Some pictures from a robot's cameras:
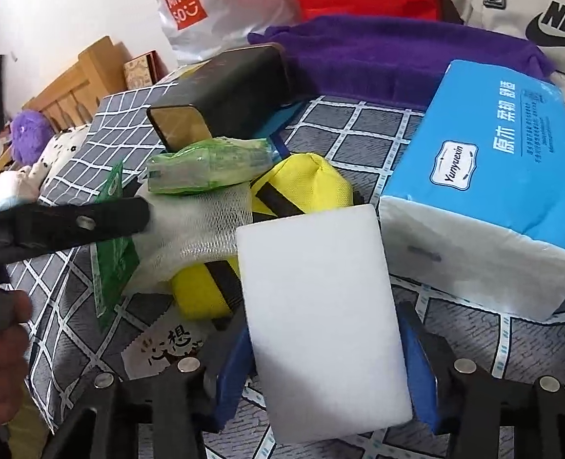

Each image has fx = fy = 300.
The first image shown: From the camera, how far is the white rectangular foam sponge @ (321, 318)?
9.4 centimeters.
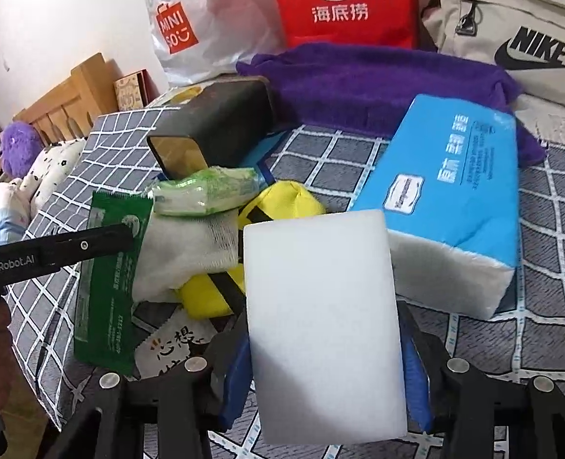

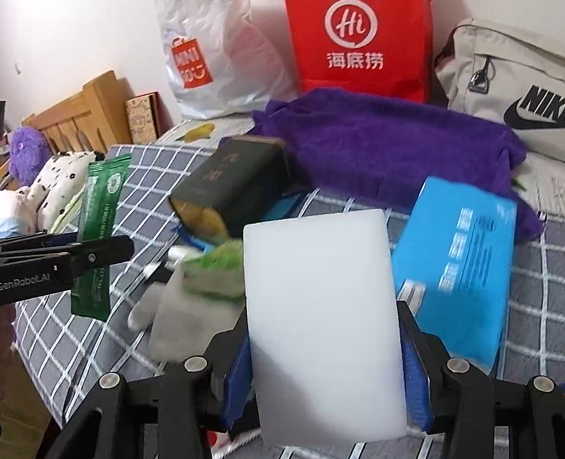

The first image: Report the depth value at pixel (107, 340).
16.5 centimeters.
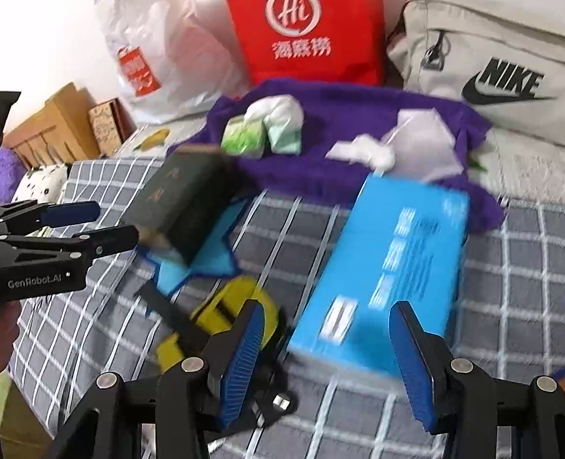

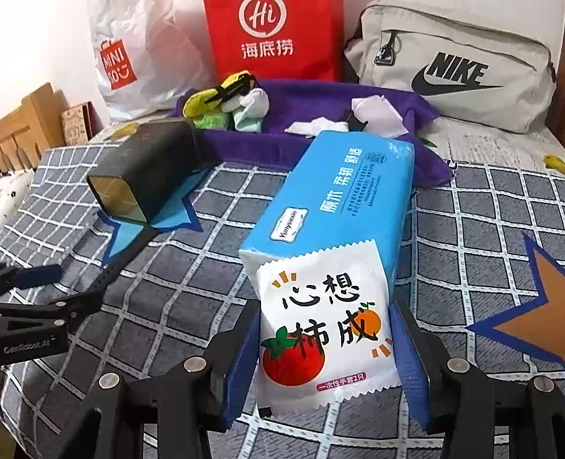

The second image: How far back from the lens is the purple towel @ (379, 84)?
34.8 centimeters.
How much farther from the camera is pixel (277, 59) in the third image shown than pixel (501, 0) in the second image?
24.8 centimeters.
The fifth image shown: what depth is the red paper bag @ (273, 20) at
40.8 centimeters.
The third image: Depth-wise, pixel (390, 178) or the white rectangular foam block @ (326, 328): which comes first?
The white rectangular foam block @ (326, 328).
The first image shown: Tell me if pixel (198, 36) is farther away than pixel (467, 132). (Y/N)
Y.
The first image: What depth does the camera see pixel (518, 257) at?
8.2 centimeters.
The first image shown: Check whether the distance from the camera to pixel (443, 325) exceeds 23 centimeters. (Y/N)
N.
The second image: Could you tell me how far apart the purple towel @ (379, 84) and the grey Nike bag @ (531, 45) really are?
23.7 centimeters.
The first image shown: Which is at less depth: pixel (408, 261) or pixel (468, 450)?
Pixel (468, 450).
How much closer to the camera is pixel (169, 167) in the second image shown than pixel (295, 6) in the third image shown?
10.5 centimeters.
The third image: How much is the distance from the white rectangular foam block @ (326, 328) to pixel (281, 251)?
3.0 centimeters.
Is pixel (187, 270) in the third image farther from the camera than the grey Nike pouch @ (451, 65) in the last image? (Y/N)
N.
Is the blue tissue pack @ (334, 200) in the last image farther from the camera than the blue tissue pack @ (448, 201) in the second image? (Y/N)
Y.
